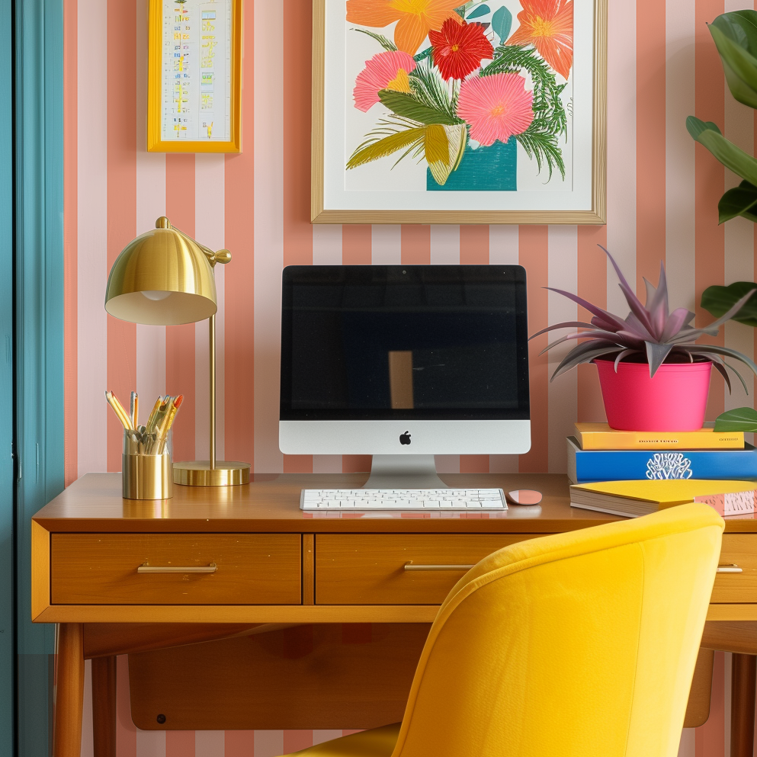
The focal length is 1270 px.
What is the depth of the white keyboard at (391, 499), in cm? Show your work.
Edge pixels: (300, 499), (506, 500)
Physical size ≈ 30.9 cm
Size in pixels = sqrt((506 - 300)^2 + (500 - 499)^2) = 206 px
Depth = focal length * physical size / size in pixels = 1270 * 30.9 / 206 = 190.5 cm
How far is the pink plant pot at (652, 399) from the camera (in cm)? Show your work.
Edge pixels: (593, 366), (711, 370)
Physical size ≈ 19.1 cm
Size in pixels = sqrt((711 - 593)^2 + (370 - 366)^2) = 118 px
Depth = focal length * physical size / size in pixels = 1270 * 19.1 / 118 = 205.6 cm
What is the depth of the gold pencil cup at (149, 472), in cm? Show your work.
Edge pixels: (121, 475), (171, 475)
Physical size ≈ 7.6 cm
Size in pixels = 171 - 121 = 50 px
Depth = focal length * physical size / size in pixels = 1270 * 7.6 / 50 = 193.0 cm
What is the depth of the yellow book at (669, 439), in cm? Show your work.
Edge pixels: (572, 435), (744, 442)
Physical size ≈ 26.6 cm
Size in pixels = sqrt((744 - 572)^2 + (442 - 435)^2) = 172 px
Depth = focal length * physical size / size in pixels = 1270 * 26.6 / 172 = 196.4 cm
